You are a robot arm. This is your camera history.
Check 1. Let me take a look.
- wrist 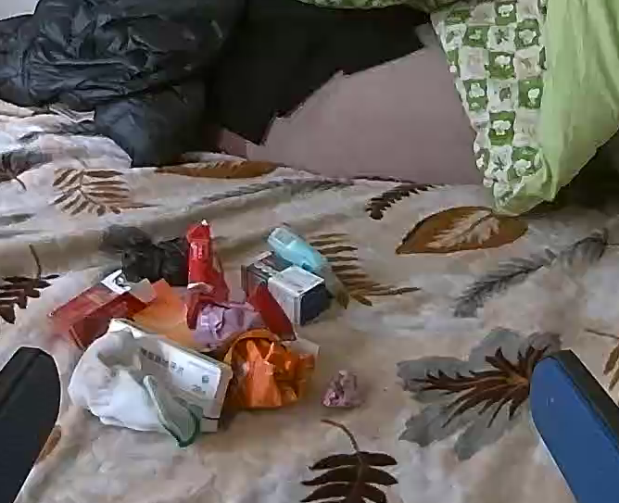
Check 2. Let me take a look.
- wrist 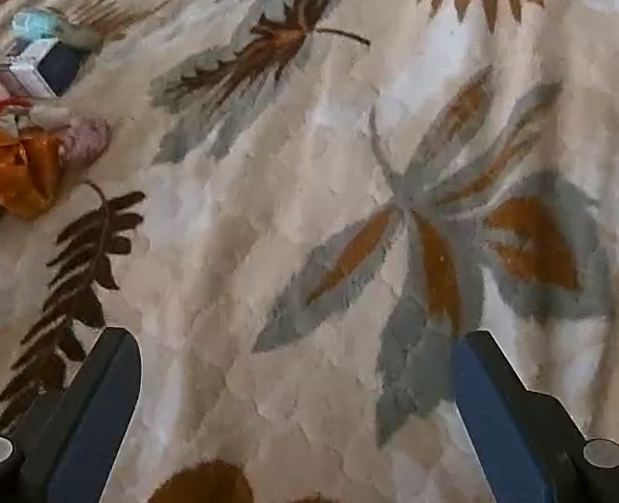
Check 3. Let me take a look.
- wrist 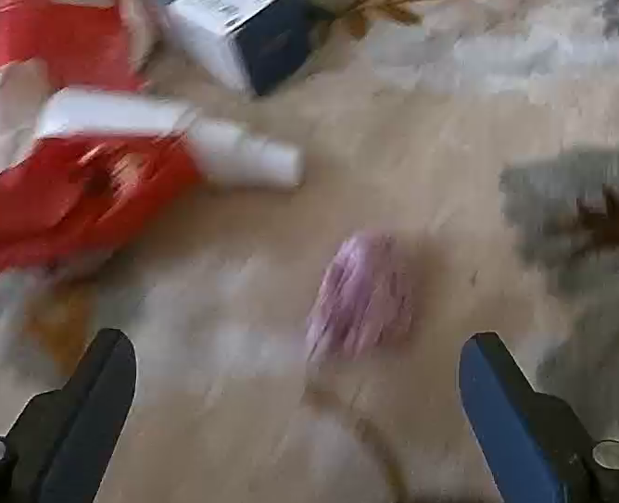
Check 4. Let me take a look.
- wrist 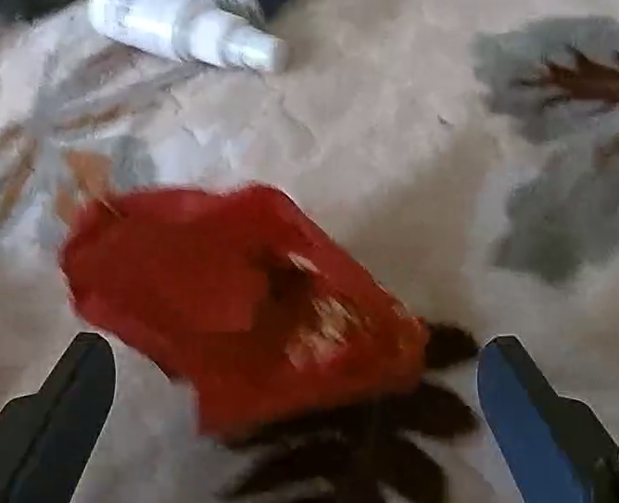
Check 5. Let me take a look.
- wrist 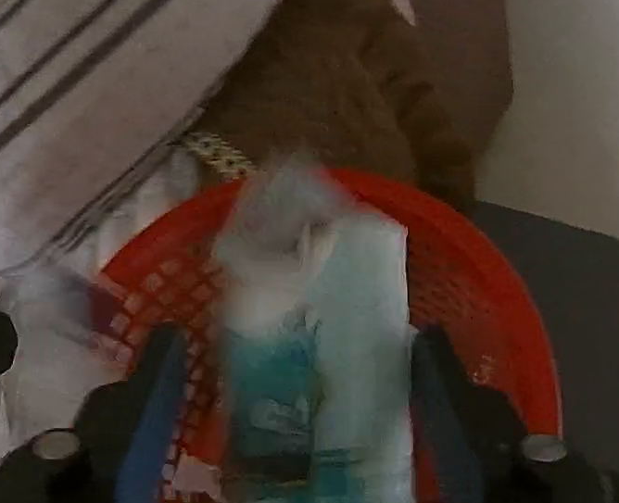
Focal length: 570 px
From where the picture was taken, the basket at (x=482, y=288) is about 18.9cm away.
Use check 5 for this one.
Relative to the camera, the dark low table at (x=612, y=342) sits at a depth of 31.3cm.
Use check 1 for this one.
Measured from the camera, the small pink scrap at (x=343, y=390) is 42.6cm away.
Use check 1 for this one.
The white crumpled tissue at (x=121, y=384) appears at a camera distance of 36.4cm.
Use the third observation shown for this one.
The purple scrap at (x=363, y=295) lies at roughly 14.4cm from the camera.
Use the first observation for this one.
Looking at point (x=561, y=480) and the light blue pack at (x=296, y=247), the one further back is the light blue pack at (x=296, y=247).
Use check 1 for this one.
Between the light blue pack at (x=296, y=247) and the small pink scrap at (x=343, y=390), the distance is 16.1cm.
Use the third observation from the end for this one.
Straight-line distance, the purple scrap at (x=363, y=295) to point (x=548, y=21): 14.6cm.
